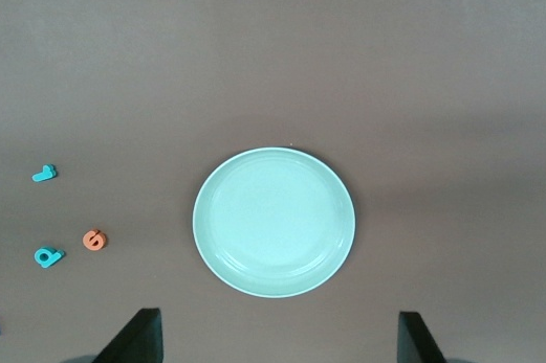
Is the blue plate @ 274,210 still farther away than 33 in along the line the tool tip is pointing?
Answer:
nope
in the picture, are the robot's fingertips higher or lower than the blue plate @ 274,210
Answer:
In the picture, the robot's fingertips appear lower than the blue plate @ 274,210.
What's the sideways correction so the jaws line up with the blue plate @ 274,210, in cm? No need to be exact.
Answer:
About 3 cm left.
